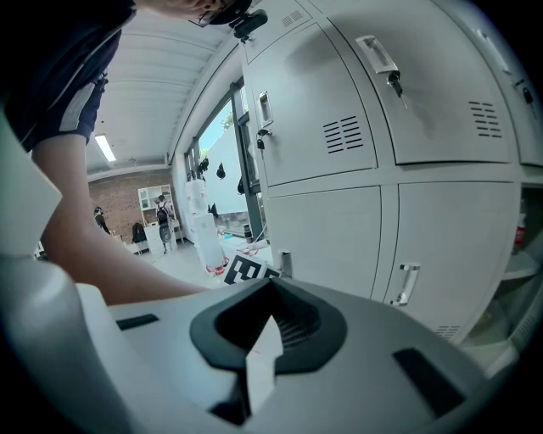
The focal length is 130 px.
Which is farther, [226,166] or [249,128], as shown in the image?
[226,166]

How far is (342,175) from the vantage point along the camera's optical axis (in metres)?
0.220

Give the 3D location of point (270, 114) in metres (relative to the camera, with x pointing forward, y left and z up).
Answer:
(0.286, 0.007, 0.265)

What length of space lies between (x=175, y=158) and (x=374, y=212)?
4.377 meters

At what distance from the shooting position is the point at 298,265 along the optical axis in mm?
347

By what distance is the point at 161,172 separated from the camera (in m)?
3.226

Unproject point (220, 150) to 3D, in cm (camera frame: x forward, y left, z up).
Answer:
(188.2, 86.8, 106.1)

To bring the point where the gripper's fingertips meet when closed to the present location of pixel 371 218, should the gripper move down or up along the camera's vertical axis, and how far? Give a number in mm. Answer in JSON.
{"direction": "up", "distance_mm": 47}

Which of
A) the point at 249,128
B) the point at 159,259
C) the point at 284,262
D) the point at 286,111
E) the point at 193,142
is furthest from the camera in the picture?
the point at 193,142

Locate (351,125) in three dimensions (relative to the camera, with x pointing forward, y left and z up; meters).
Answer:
(0.182, -0.143, 0.164)

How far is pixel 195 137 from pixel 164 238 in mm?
2652

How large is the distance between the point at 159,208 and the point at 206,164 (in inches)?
71.85

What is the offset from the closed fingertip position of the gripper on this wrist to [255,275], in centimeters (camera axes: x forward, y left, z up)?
(8.7, 2.1, -4.4)

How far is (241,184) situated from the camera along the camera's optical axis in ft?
5.113

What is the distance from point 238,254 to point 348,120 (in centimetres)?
31.6

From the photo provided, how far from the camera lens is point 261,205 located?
1540 millimetres

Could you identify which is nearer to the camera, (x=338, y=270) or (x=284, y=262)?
(x=338, y=270)

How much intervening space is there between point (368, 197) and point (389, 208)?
0.136 ft

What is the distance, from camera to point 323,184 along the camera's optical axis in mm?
249

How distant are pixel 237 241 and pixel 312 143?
175.4 cm

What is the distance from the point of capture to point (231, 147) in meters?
1.666

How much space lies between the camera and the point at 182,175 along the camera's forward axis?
3093 millimetres

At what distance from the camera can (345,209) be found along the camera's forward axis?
0.758ft

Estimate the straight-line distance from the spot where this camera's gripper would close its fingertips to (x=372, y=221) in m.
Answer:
0.217

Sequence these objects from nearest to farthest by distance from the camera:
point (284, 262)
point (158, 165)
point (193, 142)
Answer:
point (284, 262), point (193, 142), point (158, 165)

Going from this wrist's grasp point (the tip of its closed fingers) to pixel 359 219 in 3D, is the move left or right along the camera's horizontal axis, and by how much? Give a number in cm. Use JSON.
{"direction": "right", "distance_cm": 17.2}

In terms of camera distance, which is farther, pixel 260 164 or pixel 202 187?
pixel 202 187
